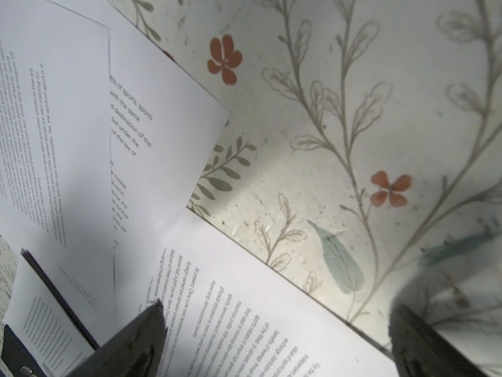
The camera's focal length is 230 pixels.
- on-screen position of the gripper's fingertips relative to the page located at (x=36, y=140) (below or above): Below.
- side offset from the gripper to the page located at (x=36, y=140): 18 centimeters to the left.
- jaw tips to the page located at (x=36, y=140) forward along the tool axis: 11 centimeters.
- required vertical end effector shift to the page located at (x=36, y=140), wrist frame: 4 centimeters up.
